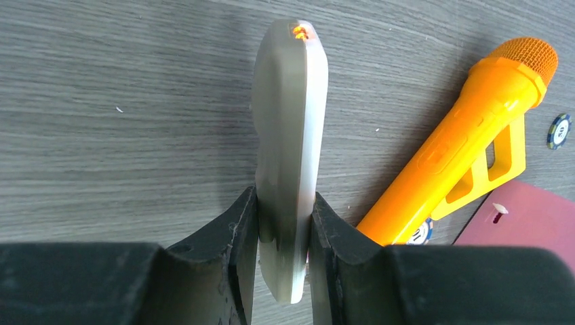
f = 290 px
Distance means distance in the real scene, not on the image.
The distance from point 61,51 to point 205,146 is 7.1 cm.
The depth at point 413,282 is 3.2 cm.
The z-distance from the camera to point 333,127 is 18.7 cm.
Of point 238,53 and point 16,62, nearest the camera position is point 16,62.
Of the two, point 61,51 and point 199,168, the farther is point 199,168.
The distance between the camera and point 205,146 comes out to 15.4 cm.
In the real scene, point 16,62 and point 199,168 are separated by 8.3 cm, point to point.
